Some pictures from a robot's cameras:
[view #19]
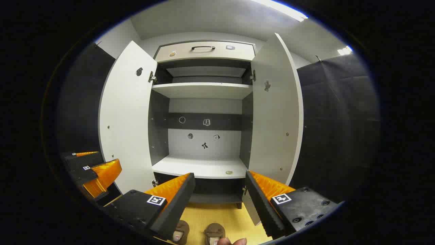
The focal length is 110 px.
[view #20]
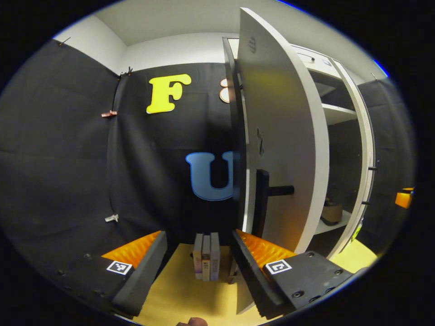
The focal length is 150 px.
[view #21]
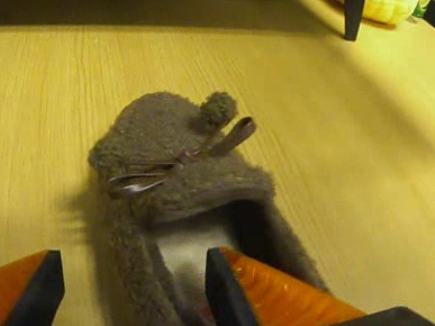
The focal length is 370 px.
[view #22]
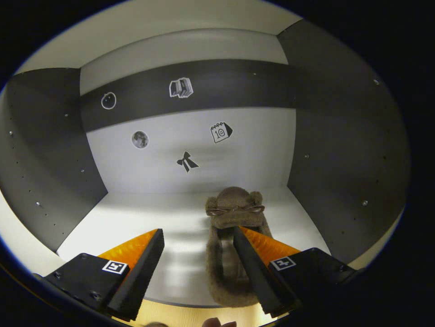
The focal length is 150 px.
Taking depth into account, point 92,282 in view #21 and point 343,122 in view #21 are 10.7 inches apart.
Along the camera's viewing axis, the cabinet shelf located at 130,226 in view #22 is 8.5 inches out.
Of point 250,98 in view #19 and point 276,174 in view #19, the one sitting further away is point 250,98 in view #19.
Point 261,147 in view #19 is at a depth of 13.8 inches.
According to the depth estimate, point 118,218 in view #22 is 9.1 inches from the camera.
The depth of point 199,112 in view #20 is 33.9 inches.
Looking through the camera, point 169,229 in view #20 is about 34.1 inches away.
